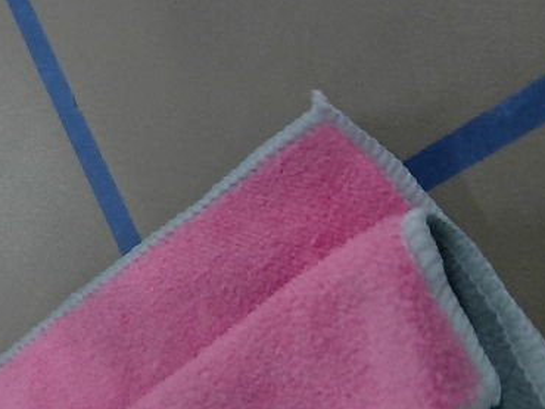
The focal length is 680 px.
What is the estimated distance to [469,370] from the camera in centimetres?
16.7

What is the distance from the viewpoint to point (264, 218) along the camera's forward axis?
0.671 feet

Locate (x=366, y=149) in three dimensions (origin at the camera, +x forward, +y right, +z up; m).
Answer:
(0.181, 0.025, 0.015)

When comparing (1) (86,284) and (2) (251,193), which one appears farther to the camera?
(1) (86,284)

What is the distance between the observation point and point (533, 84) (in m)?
0.170

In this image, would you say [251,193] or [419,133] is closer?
[419,133]

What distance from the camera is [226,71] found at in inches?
8.34

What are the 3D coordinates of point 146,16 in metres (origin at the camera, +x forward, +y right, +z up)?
(0.226, -0.043, 0.064)

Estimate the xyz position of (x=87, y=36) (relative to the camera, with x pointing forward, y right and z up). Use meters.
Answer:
(0.239, -0.066, 0.061)

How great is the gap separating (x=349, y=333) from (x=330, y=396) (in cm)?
1.9

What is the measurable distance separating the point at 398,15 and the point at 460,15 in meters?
0.016

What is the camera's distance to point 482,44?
0.574ft

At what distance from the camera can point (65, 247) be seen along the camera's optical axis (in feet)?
0.813

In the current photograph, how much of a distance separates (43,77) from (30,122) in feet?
0.061

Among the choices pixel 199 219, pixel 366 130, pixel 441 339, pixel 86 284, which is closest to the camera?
pixel 441 339

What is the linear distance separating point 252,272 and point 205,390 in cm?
3.7

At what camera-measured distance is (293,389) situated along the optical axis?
0.616ft

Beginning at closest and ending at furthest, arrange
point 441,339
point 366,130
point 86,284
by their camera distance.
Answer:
point 441,339
point 366,130
point 86,284

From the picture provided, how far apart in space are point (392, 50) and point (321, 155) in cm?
3.4

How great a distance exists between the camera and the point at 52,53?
247mm

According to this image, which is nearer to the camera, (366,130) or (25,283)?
(366,130)

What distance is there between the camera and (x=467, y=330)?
17.0 centimetres
